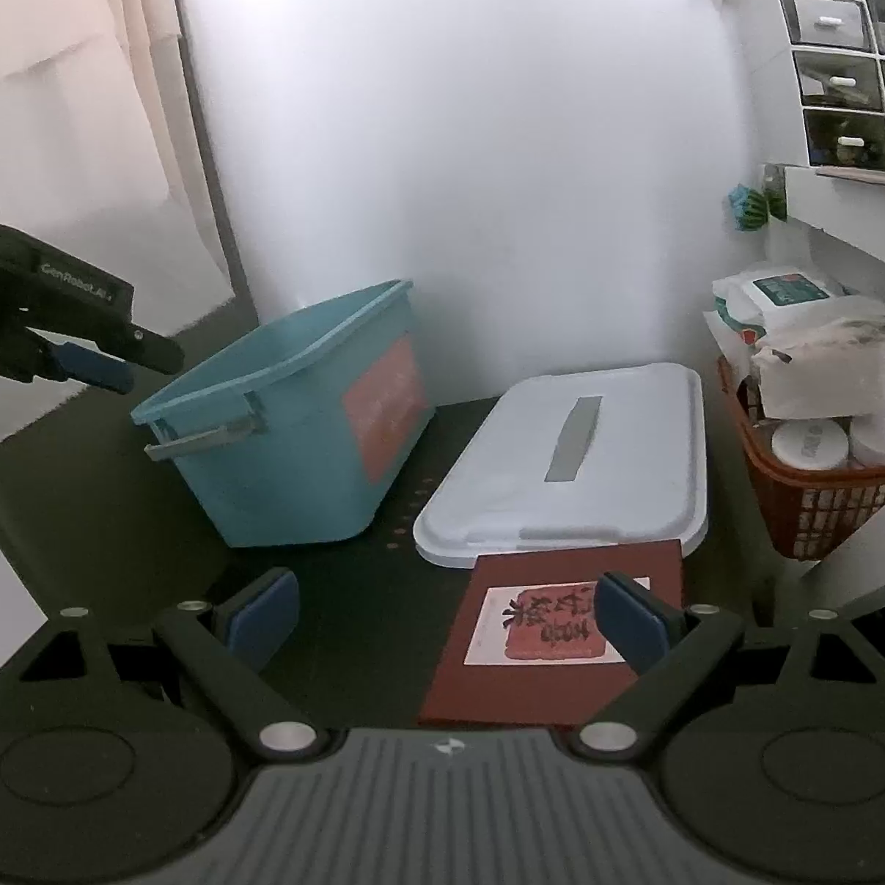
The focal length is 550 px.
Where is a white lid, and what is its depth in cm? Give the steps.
Position in the image: (583, 459)
Endpoints: (449, 472), (705, 456)
Apparent size = sqrt((705 - 449)^2 + (472 - 456)^2) = 256 px
Real size: about 19.7 cm
Distance from the camera = focal length * real size / apparent size = 550 * 19.7 / 256 = 42.3 cm
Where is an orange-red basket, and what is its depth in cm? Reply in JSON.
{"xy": [825, 496], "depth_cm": 27.1}
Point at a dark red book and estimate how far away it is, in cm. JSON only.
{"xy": [553, 657], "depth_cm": 21.4}
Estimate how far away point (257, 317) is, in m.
0.663
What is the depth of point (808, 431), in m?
0.288
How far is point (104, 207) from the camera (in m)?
0.430
